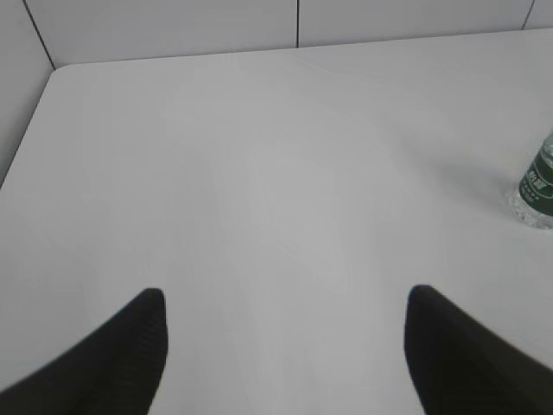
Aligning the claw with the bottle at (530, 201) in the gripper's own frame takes 25.1 cm to the right and 8.6 cm down.
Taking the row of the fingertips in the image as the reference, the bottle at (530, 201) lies above it.
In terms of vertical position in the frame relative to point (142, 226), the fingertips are further down.
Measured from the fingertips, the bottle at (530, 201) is 40.2 cm away.
